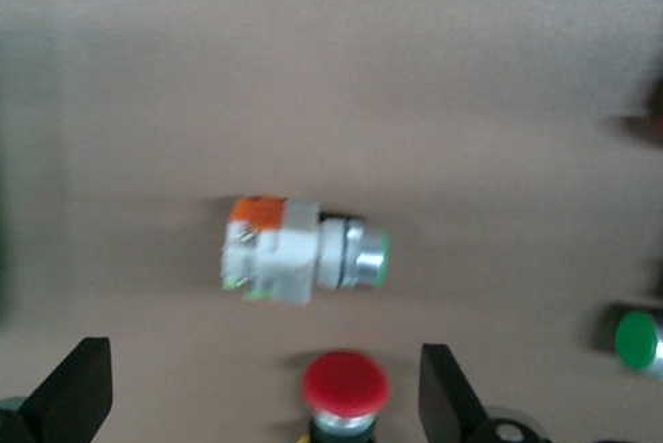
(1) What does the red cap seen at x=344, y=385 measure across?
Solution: Around 3.7 cm.
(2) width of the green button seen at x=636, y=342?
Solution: Around 1.8 cm.
